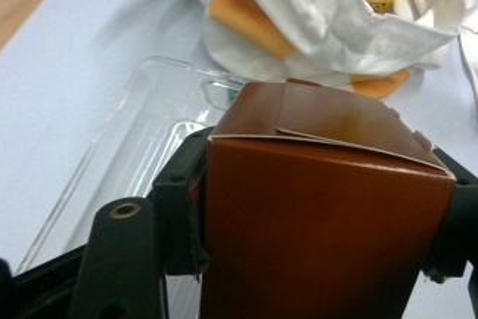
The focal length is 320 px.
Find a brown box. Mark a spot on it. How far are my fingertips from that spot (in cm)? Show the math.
Where the fingertips would meet: at (301, 163), depth ≈ 11.4 cm
Brown box: at (332, 183), depth ≈ 7.1 cm
Ahead = object depth - fingertip depth = 7.1 - 11.4 = -4.3 cm
Right of the fingertips ≈ 0.3 cm
Down from the fingertips ≈ 0.2 cm
Distance = √(ahead² + right² + down²) = √((-4.3)² + 0.3² + 0.2²) = 4.3 cm
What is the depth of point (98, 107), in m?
0.270
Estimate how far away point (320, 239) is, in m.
0.076
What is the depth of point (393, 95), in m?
0.281
